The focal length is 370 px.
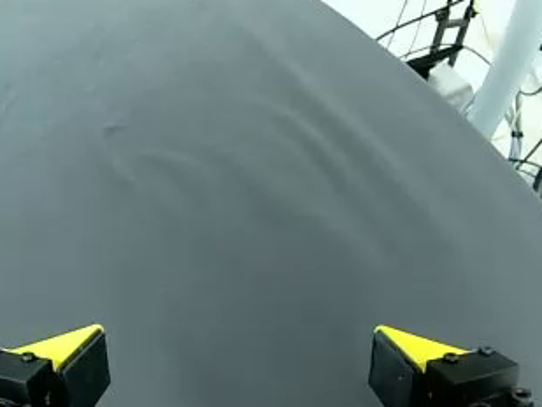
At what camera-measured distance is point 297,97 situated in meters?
0.390

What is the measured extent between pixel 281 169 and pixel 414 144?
142mm

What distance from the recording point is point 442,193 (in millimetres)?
325

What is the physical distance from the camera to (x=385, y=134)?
36.2 cm

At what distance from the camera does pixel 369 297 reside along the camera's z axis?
0.274 metres

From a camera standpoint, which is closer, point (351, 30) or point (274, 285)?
point (274, 285)

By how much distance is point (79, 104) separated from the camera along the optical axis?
39.3 centimetres

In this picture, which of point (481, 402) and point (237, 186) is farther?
point (237, 186)

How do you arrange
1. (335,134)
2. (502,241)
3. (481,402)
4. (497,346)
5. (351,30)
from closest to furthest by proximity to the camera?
(481,402) → (497,346) → (502,241) → (335,134) → (351,30)

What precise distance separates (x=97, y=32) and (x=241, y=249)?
17.00 inches

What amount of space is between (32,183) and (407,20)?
2.172m

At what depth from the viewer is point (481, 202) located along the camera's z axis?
320 mm

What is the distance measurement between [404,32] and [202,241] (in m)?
1.964

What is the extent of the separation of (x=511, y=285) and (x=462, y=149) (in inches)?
5.95

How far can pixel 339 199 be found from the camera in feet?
1.055

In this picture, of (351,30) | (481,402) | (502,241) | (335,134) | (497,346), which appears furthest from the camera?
(351,30)

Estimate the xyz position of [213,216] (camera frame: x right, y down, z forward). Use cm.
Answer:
(-4.9, 1.1, 31.2)

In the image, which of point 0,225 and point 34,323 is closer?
point 34,323

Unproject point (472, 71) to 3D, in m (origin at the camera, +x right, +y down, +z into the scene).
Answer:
(1.040, -0.658, 1.601)

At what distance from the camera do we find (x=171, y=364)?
0.245m

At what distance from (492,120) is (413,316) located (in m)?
0.736

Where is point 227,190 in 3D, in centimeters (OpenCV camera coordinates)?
(-3.9, -1.2, 32.6)

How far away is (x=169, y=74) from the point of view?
1.368 ft
